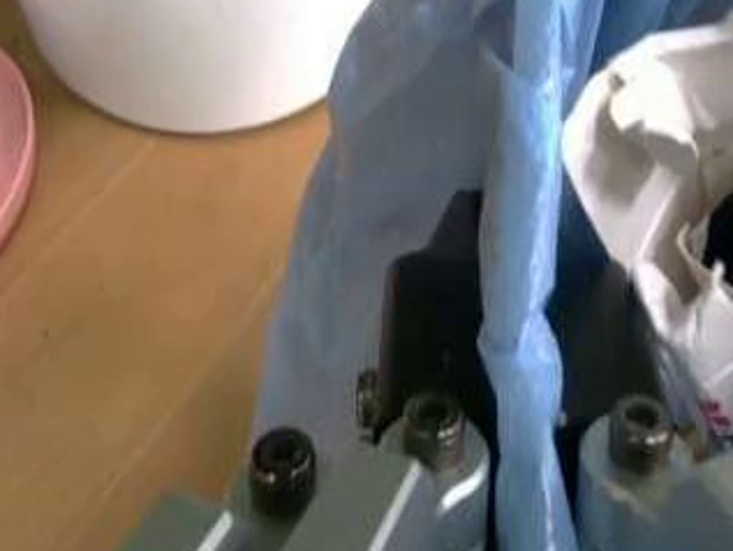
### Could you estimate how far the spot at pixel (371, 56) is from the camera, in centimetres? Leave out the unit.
13.8

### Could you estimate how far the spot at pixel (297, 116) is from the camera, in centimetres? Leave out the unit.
62.7

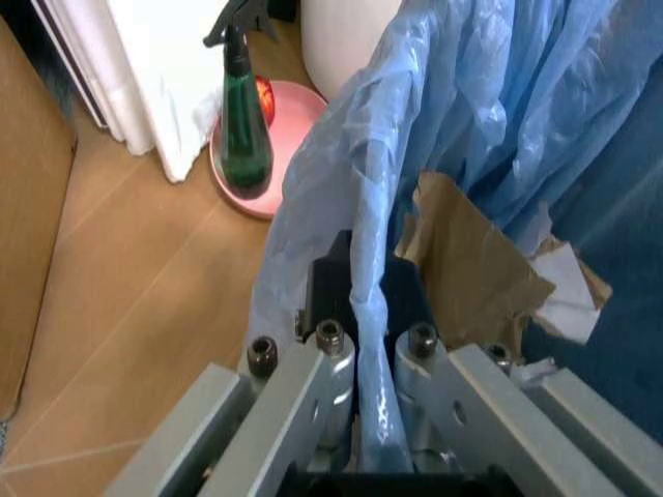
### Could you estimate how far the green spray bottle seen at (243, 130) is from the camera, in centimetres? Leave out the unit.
45.7

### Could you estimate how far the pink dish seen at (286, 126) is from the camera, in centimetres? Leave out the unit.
58.3

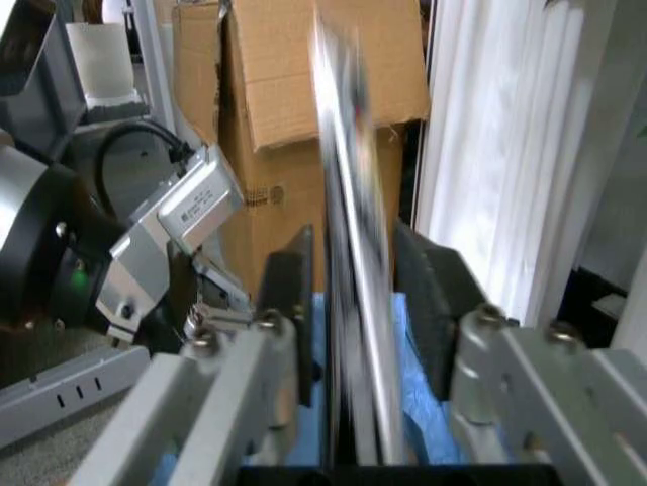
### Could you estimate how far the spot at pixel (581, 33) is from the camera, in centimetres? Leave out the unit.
41.8

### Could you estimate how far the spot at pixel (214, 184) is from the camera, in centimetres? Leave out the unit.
17.9

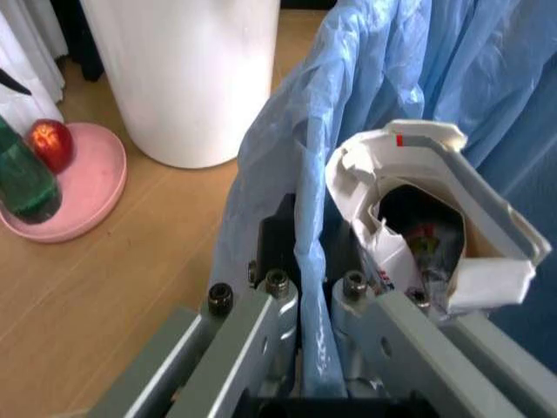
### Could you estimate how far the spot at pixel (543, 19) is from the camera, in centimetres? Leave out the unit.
15.1

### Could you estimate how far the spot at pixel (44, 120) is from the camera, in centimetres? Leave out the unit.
51.4

